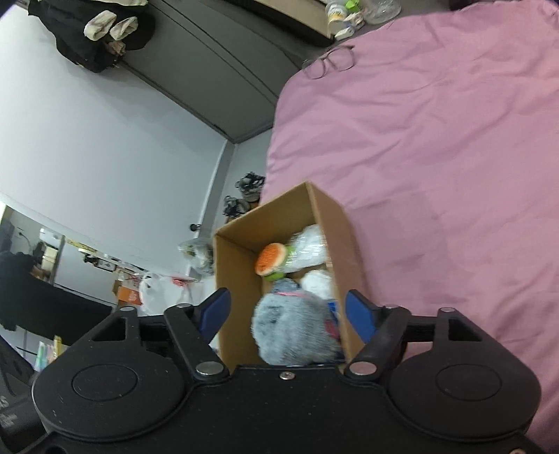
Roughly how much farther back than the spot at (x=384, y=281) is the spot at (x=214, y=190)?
121.1 centimeters.
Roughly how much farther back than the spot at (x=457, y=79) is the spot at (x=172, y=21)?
54.2 centimeters.
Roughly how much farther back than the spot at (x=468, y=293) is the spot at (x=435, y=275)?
3.2 centimeters.
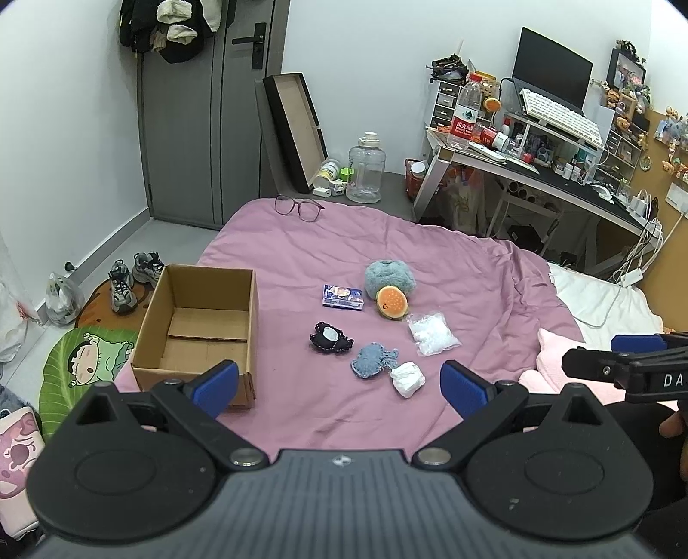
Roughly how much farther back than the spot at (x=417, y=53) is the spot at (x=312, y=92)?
17.6 centimeters.
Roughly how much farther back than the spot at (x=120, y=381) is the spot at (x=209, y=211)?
115.7 centimeters.
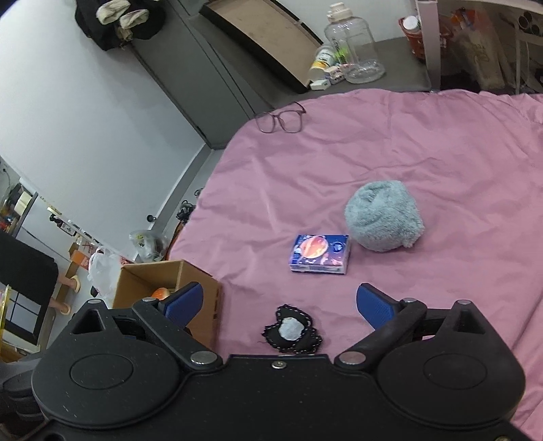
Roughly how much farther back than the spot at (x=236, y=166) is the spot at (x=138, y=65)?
59.8 centimeters.
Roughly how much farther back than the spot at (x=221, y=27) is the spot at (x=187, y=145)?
98.0 centimeters.
